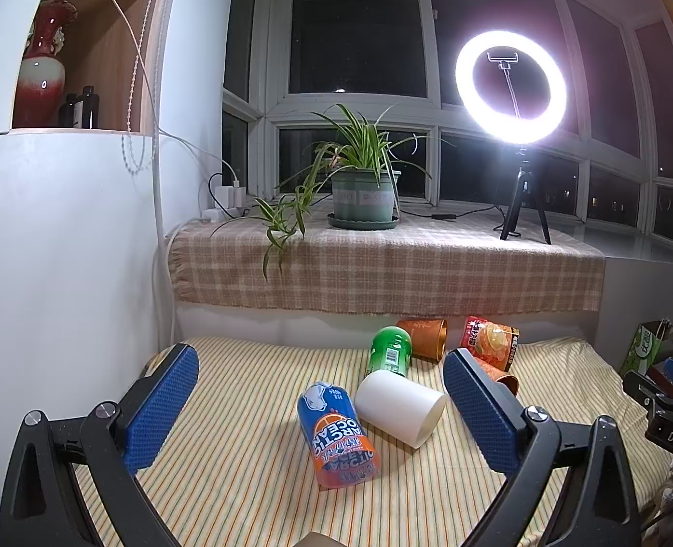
The depth of the white cup near 399,406 is 30.2 centimetres.
Looking at the green cup near 390,350 and the striped mattress near 230,490, what sits nearer the lens is the striped mattress.
The striped mattress near 230,490 and the green cup near 390,350 sit about 28.0 centimetres from each other.
Looking at the surface at 262,77 and the surface at 102,222, the one further back is the surface at 262,77.
The distance from the camera to the surface at 100,119 is 38.2 centimetres.
From the look of it, the surface at 500,246 is 47.9 centimetres from the camera.
